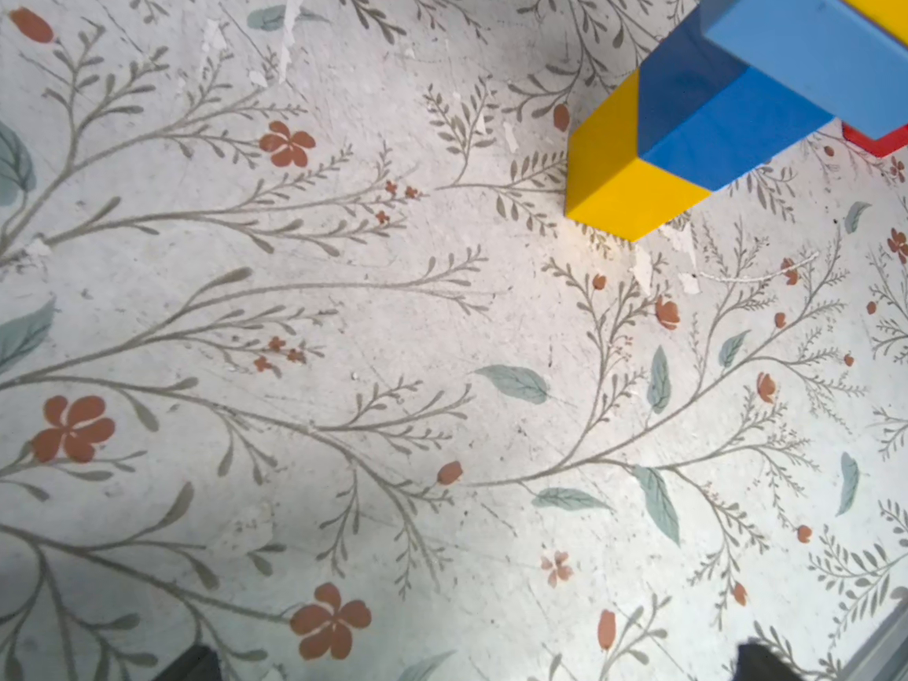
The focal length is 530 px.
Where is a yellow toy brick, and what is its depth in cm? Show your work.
Location: (627, 196)
Endpoints: (587, 119), (654, 229)
Apparent span = √((654 - 587)² + (229 - 119)²) = 129 px
Real span ≈ 4.3 cm
Distance = focal length · real span / apparent span = 530 · 4.3 / 129 = 17.7 cm
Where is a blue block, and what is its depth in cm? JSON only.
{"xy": [774, 19], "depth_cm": 11.2}
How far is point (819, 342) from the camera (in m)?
0.24
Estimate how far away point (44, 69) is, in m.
0.13
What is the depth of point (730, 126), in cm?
14.6
